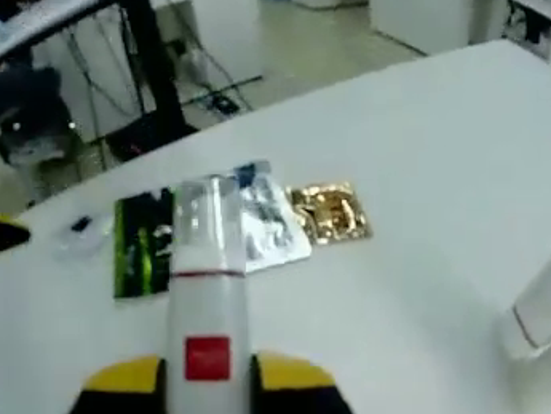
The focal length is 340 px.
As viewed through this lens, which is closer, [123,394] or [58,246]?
[123,394]

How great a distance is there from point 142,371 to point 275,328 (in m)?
0.14

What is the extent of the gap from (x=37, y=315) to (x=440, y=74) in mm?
633

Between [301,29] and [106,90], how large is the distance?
6.193 ft

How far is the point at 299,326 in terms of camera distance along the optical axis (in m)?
0.22

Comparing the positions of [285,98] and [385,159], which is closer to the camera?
[385,159]

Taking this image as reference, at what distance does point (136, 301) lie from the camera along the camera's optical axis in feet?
0.77

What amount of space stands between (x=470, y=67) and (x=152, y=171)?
22.78 inches

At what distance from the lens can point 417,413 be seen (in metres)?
0.18

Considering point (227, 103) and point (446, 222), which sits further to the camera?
point (227, 103)

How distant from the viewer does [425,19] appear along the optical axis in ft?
6.85

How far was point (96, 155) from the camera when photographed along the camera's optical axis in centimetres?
157.7

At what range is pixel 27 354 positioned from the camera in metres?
0.20

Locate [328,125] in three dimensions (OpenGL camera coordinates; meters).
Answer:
(0.064, 0.094, -0.382)

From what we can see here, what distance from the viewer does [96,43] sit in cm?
131.8

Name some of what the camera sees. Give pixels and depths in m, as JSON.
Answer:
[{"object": "table", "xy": [446, 147], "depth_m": 0.352}, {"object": "white tube", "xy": [205, 310], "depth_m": 0.108}]

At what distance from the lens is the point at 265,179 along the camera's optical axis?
32.1cm

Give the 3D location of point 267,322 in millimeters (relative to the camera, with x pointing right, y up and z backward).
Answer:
(-4, -81, -226)
